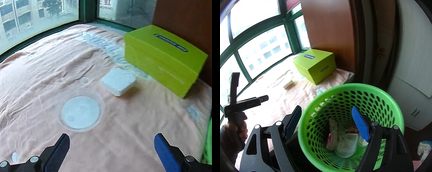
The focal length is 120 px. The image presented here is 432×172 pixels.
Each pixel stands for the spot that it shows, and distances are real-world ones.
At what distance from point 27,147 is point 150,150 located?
0.22 meters

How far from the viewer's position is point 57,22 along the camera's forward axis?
0.58 m

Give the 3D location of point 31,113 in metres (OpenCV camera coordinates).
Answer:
(-0.160, 0.054, 0.217)

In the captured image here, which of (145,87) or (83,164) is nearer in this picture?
(83,164)

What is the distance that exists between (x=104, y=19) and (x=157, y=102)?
62.9 cm

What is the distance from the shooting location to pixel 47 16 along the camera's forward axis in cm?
51.5

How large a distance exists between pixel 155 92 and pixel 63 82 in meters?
0.22

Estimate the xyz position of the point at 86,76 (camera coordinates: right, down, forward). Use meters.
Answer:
(-0.049, -0.024, 0.300)

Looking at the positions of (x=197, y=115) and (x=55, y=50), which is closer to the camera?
(x=197, y=115)

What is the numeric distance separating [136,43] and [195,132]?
0.816 feet

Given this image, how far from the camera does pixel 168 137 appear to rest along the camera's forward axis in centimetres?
18.5

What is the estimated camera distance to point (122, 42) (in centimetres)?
44.5

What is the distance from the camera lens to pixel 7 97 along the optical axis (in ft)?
0.81

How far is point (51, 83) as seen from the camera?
28.2 cm

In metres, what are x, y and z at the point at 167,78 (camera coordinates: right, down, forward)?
(0.147, -0.022, 0.266)

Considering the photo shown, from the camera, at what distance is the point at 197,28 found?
0.25m

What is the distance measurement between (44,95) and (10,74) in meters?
0.21

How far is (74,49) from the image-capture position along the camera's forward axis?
40.1cm

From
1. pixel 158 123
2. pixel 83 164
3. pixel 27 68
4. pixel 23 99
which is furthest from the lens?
pixel 27 68

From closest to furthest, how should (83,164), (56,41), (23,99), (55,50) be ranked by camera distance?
1. (83,164)
2. (23,99)
3. (55,50)
4. (56,41)

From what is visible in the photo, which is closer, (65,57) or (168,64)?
(168,64)

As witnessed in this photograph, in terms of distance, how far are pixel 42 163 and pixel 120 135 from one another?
152 mm

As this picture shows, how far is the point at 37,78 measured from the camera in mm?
296
